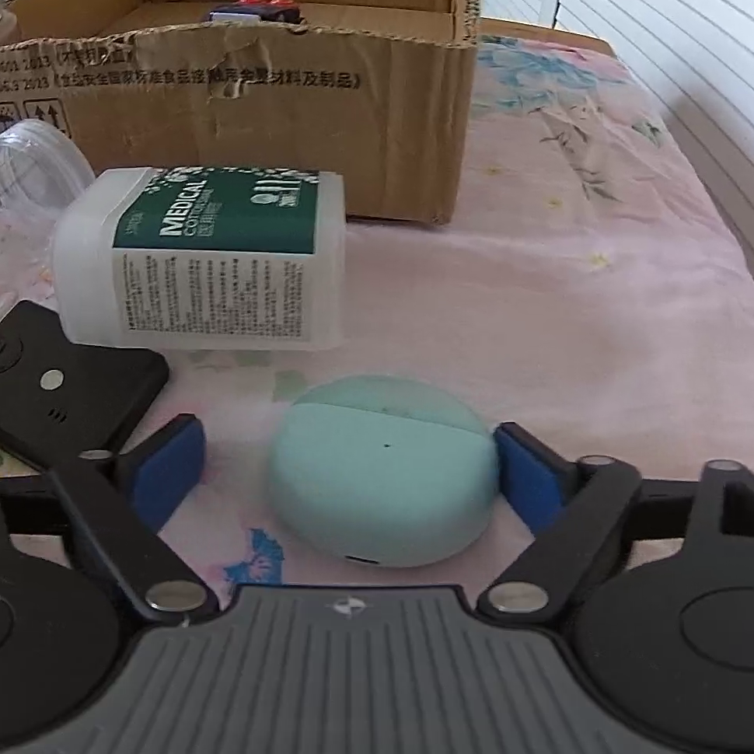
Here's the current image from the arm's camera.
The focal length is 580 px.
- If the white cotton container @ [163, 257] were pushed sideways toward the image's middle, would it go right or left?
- right
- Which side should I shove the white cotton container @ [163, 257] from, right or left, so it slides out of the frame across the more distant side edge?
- left
